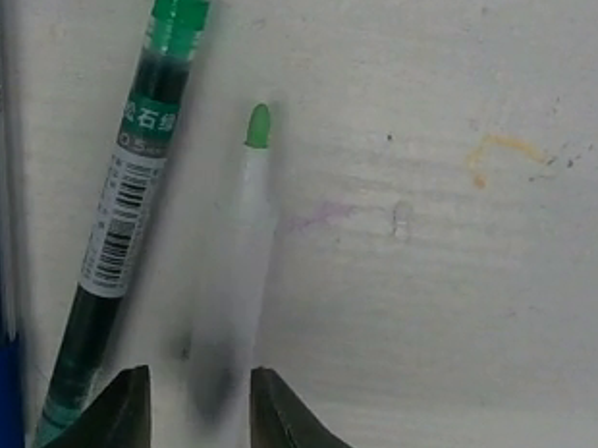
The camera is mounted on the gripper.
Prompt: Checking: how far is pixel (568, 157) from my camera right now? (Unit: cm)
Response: The depth is 15.2 centimeters.

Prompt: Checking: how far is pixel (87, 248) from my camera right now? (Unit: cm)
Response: The depth is 14.5 centimeters.

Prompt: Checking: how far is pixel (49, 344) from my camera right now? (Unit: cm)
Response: The depth is 15.6 centimeters.

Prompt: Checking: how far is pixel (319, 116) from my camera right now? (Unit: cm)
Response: The depth is 14.3 centimeters.

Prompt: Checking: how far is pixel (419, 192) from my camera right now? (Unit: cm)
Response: The depth is 15.1 centimeters.

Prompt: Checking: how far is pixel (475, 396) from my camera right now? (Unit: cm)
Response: The depth is 17.1 centimeters.

